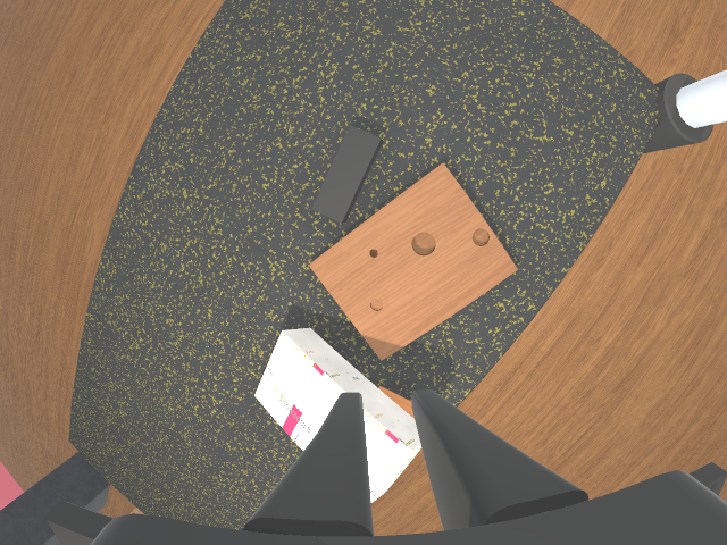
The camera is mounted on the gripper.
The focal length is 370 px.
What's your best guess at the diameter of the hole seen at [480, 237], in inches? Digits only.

0.7

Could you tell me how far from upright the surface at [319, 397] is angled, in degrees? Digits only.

63

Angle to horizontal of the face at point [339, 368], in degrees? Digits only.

90

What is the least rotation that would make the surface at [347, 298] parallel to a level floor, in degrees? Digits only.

0

